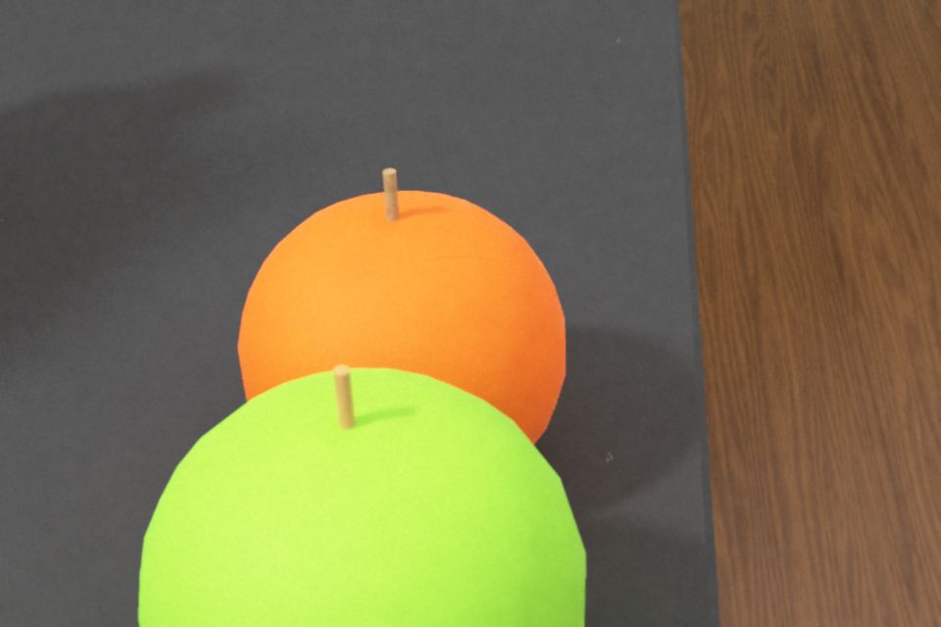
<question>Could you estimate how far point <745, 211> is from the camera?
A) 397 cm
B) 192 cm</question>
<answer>B)</answer>
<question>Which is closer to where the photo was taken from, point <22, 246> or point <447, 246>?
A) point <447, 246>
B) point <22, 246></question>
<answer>A)</answer>
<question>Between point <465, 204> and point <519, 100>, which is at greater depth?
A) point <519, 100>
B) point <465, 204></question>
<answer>A)</answer>
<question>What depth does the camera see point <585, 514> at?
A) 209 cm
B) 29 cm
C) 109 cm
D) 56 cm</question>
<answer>B)</answer>
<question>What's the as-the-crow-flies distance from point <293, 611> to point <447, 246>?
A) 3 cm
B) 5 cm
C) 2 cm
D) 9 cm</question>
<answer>D)</answer>
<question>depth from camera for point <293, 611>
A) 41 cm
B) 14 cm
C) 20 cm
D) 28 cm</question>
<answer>C)</answer>
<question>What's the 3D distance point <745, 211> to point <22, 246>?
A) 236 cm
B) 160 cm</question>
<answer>B)</answer>
